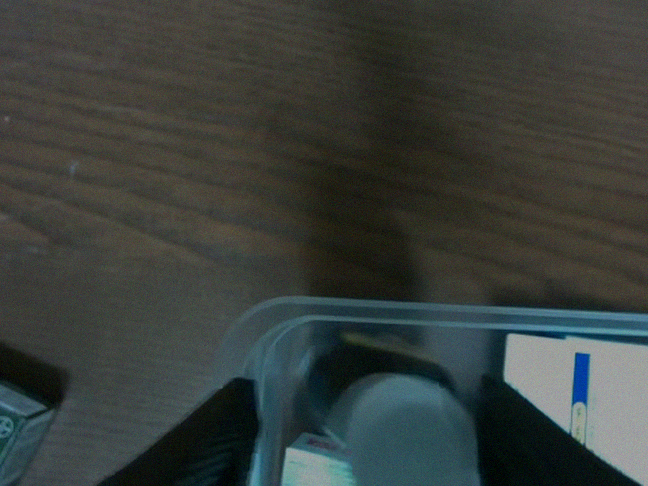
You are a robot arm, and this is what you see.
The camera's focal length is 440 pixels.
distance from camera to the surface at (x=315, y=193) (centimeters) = 22
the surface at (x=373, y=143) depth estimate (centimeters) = 22
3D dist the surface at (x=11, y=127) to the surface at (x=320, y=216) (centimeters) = 15
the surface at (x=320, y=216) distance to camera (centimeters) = 22
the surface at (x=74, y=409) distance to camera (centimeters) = 21
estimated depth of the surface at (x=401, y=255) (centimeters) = 22
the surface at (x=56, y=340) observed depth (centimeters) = 21
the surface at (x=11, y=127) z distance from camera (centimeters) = 22
